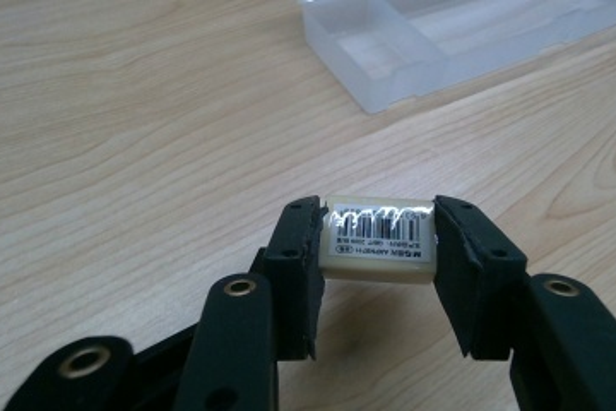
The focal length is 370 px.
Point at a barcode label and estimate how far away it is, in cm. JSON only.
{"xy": [377, 240], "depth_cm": 8.8}
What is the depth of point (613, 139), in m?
0.176
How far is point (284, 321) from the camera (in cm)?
7.6
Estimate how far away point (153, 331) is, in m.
0.118
